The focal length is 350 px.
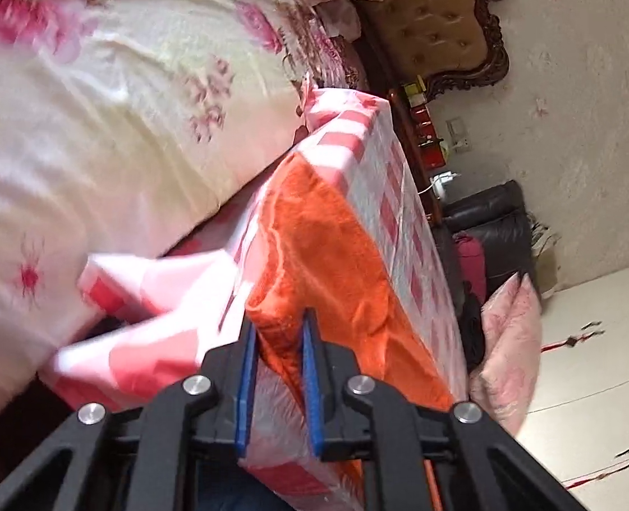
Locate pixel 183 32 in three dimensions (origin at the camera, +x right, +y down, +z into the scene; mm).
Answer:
(-153, -268, 334)

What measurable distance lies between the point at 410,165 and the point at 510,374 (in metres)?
0.901

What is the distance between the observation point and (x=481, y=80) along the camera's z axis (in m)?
1.295

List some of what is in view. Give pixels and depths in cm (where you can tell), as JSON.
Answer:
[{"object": "floral bedspread", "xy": [59, 89], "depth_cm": 19.0}, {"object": "orange pants", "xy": [328, 268]}, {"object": "checked table cover", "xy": [401, 201]}]

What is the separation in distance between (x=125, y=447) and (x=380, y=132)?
540 millimetres

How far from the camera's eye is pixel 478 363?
1.131 metres

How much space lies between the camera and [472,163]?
1.584 metres

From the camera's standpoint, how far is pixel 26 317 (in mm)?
162

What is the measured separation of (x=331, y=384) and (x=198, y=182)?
30.0cm

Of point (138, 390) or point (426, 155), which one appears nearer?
point (138, 390)

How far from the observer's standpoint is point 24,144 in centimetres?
16.4

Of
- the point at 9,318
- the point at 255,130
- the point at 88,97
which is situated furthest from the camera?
the point at 255,130

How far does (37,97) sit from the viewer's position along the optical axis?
172 millimetres

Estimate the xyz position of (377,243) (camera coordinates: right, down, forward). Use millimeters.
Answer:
(65, -12, 357)

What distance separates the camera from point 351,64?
1119 millimetres

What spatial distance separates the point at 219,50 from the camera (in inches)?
15.53

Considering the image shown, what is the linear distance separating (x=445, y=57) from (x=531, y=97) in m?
0.490

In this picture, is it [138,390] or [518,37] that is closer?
[138,390]
